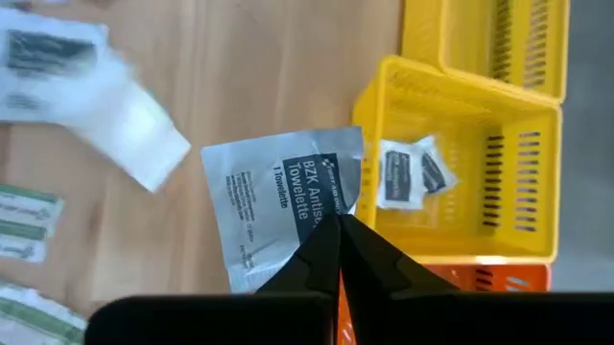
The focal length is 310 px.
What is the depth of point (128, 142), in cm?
17.2
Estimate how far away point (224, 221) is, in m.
0.107
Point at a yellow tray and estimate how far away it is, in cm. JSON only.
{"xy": [486, 223], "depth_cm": 25.5}
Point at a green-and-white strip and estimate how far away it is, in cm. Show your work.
Location: (31, 209)
Edges: (24, 236), (32, 191)
Size in pixels = sqrt((32 - 24)**2 + (236 - 191)**2) = 46 px
Physical size ~ 2.3 cm
Distance = focal length * physical size / size in pixels = 310 * 2.3 / 46 = 15.5 cm
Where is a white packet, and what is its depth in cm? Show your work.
Location: (284, 176)
Edges: (217, 221), (358, 195)
Size in pixels = sqrt((358 - 217)**2 + (221 - 195)**2) = 143 px
Physical size ~ 5.0 cm
Distance = focal length * physical size / size in pixels = 310 * 5.0 / 143 = 10.8 cm
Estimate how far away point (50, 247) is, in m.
0.161
